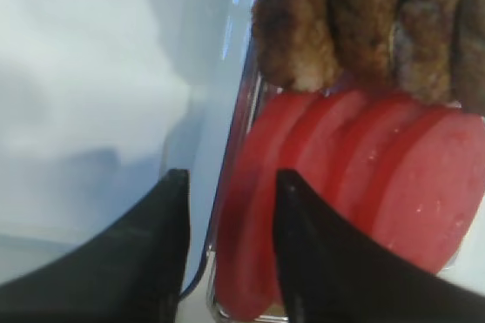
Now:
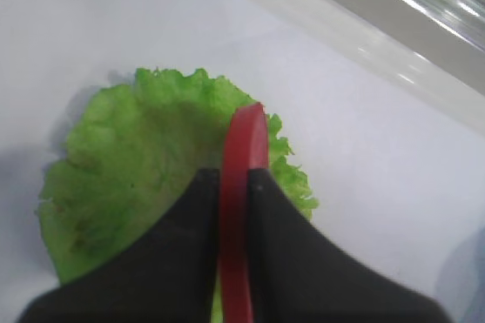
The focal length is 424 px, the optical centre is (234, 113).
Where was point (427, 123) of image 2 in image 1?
out of view
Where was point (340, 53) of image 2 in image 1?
out of view
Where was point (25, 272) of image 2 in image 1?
out of view
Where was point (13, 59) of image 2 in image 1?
out of view
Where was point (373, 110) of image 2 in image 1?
out of view
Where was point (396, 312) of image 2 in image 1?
on the gripper
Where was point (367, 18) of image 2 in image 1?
out of view
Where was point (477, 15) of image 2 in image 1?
out of view
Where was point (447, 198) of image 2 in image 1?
out of view
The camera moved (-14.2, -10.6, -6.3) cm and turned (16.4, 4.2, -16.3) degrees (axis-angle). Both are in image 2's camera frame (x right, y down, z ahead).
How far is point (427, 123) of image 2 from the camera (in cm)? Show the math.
Same point in image 1: out of view, so can't triangulate
Depth by eye ≈ 23.4 cm
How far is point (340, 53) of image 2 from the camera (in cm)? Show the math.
Same point in image 1: out of view, so can't triangulate
Depth by eye ≈ 22.6 cm
